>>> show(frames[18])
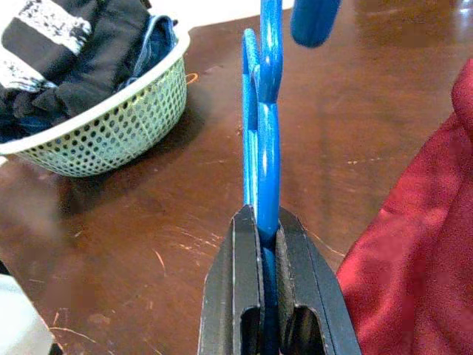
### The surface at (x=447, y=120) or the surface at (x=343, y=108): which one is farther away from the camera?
The surface at (x=343, y=108).

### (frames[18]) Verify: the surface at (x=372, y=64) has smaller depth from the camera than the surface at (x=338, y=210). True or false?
False.

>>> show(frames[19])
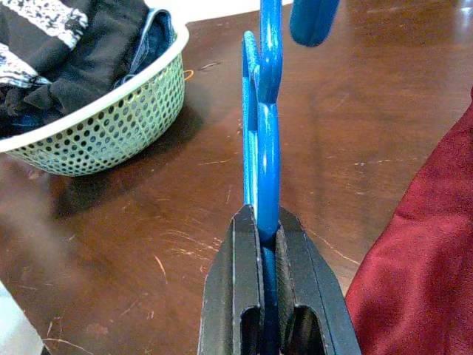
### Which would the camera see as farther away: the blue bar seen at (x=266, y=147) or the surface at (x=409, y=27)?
The surface at (x=409, y=27).

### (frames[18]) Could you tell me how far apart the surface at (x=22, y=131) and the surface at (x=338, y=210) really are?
Approximately 0.316 m.

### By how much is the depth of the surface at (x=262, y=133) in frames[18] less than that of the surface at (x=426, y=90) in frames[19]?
0.161 m.

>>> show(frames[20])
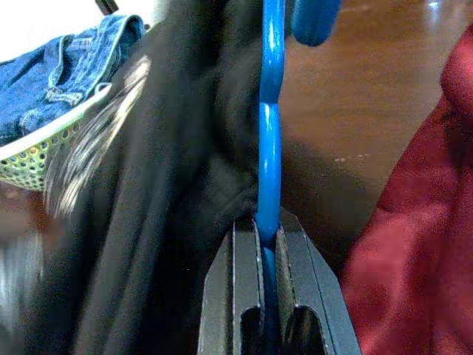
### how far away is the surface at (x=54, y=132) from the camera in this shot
Approximately 0.255 m.

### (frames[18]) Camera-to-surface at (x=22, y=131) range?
Approximately 0.307 m.

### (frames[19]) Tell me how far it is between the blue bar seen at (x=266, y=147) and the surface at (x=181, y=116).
Approximately 0.303 m.

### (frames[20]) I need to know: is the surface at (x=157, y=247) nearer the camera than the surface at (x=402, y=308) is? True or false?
True.

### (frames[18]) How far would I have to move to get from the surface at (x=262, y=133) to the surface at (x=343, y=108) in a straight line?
Approximately 0.212 m.

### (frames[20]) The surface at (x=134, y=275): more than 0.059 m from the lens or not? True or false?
True.

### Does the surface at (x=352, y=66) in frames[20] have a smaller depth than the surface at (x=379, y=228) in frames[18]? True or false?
False.

